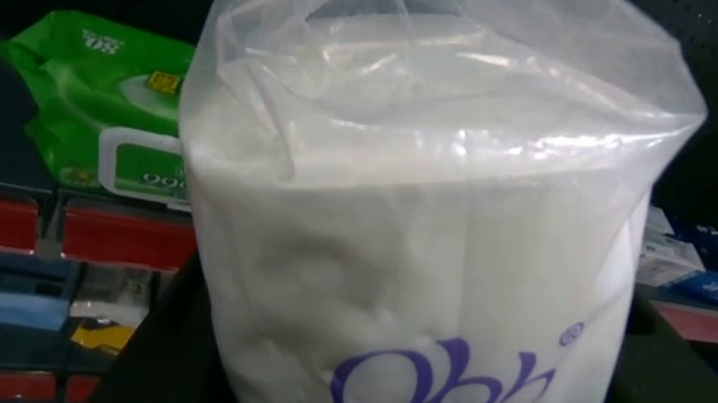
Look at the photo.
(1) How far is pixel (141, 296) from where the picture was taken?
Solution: 61.7 centimeters
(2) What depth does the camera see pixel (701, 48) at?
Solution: 56.5 centimeters
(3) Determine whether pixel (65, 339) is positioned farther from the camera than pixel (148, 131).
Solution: yes
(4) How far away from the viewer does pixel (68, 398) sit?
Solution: 58.2 centimeters
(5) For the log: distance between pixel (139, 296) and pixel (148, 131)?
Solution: 46.3 centimeters
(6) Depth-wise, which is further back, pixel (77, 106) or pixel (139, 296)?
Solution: pixel (139, 296)
